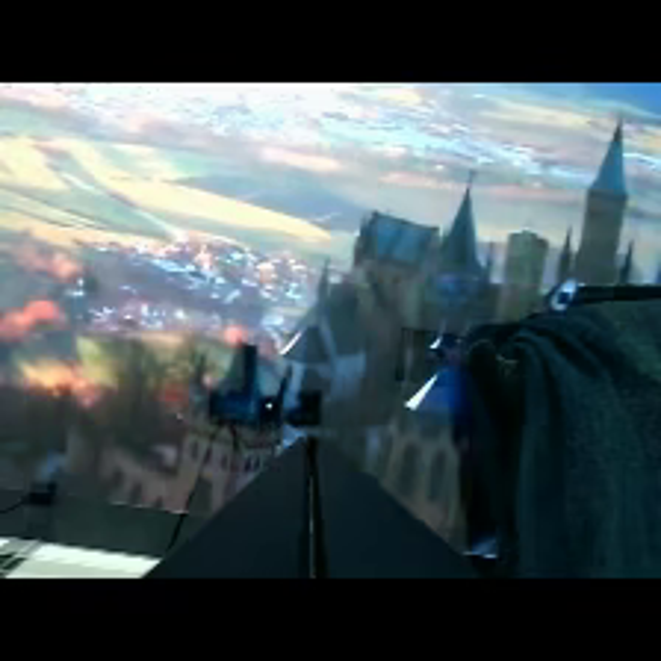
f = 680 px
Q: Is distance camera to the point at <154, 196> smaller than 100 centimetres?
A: yes
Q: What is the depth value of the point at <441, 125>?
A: about 50.6 centimetres
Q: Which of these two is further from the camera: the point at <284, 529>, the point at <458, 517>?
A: the point at <458, 517>
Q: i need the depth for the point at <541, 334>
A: about 44.4 centimetres
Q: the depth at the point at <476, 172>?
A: about 51.1 centimetres
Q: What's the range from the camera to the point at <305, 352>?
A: about 49.3 centimetres
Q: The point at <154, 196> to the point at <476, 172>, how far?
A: about 24.0 centimetres
